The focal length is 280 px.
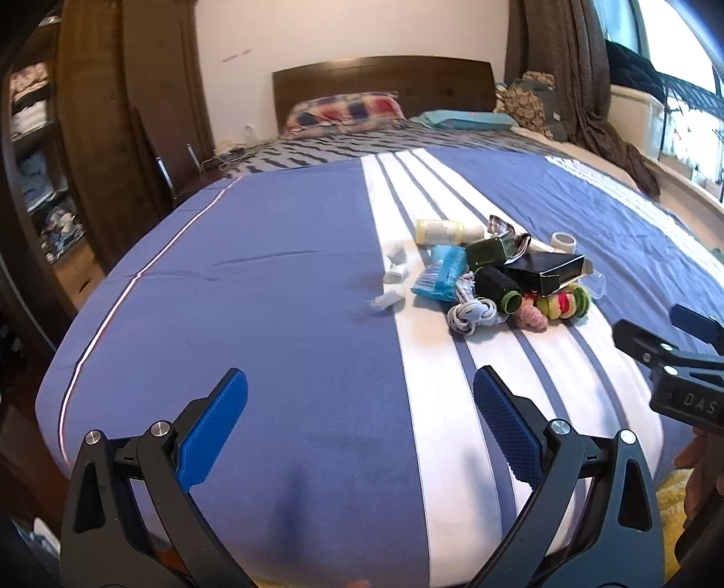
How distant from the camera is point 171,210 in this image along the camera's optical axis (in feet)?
4.07

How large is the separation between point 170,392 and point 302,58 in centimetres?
200.5

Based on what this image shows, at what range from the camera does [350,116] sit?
4.116 ft

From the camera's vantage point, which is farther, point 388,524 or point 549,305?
point 549,305

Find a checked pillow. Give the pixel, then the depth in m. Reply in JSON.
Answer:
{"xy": [344, 111], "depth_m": 1.244}

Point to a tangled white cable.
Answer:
(471, 315)

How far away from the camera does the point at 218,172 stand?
128.1cm

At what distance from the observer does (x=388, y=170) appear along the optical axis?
0.62m

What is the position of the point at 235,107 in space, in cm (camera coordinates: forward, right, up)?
(151.0, -91.1, 131.5)

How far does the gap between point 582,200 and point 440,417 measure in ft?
1.86

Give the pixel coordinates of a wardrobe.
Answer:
(113, 113)

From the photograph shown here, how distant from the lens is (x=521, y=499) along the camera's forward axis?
10.8cm

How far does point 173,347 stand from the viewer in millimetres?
232

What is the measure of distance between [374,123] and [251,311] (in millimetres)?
1347

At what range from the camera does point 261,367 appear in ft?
0.69

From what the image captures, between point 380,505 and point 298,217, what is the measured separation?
412mm

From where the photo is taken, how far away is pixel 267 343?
0.755 ft

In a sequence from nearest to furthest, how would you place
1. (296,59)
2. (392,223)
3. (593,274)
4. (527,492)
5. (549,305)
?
(527,492) → (549,305) → (593,274) → (392,223) → (296,59)

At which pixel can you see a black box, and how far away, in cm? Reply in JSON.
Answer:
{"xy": [550, 269], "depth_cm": 19.4}

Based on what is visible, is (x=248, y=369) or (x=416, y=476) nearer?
(x=416, y=476)

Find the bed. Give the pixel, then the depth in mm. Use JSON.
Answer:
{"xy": [272, 294], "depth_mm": 283}

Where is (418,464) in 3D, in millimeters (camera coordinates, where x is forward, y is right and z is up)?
(140, 32, -101)

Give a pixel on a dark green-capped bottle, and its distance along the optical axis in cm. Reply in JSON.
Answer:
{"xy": [498, 290], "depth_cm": 20.7}
